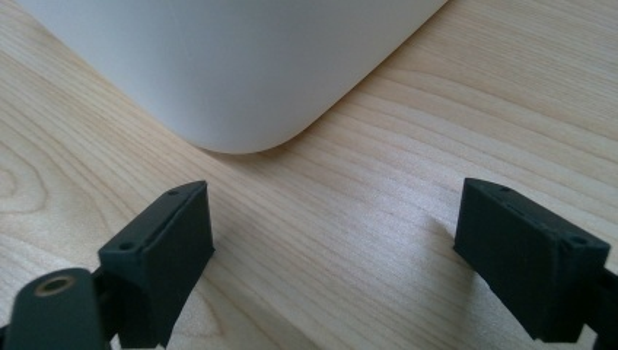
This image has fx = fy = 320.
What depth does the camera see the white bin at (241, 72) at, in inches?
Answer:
3.1
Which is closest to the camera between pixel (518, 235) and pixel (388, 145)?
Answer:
pixel (518, 235)
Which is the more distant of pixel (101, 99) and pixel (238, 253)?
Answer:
pixel (101, 99)
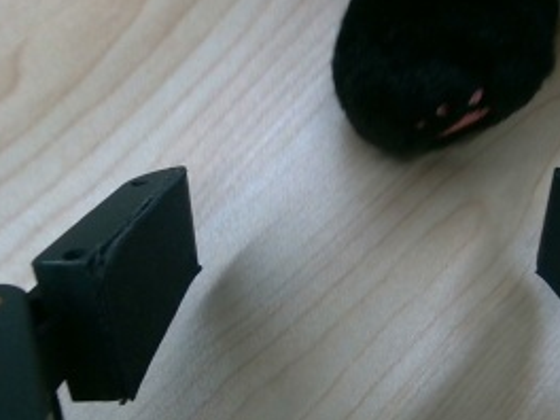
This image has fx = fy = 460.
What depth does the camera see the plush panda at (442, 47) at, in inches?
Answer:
3.4
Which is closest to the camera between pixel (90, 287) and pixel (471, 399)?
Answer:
pixel (90, 287)
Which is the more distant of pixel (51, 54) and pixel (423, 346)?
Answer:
pixel (51, 54)
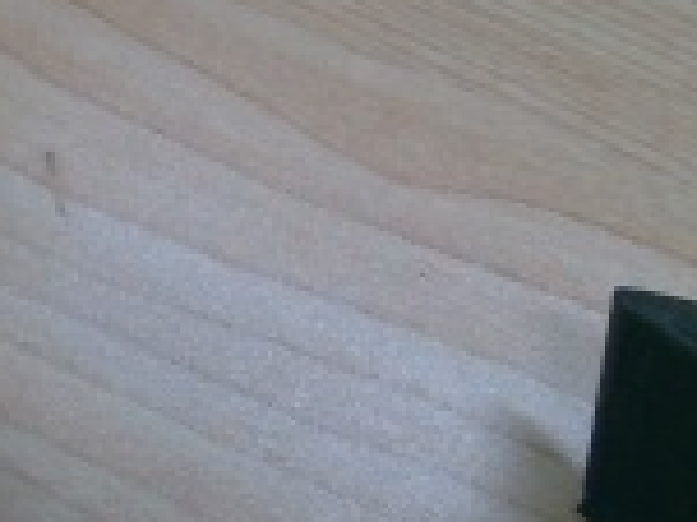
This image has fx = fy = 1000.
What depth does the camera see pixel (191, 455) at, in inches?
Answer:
4.2
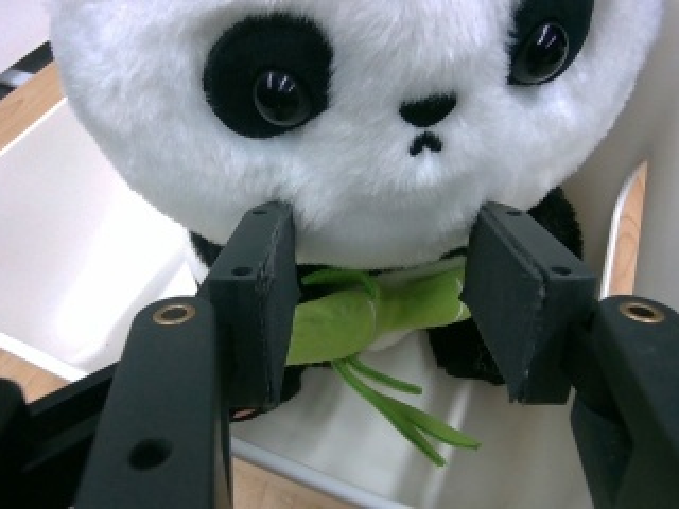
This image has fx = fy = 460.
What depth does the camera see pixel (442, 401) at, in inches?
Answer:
8.3
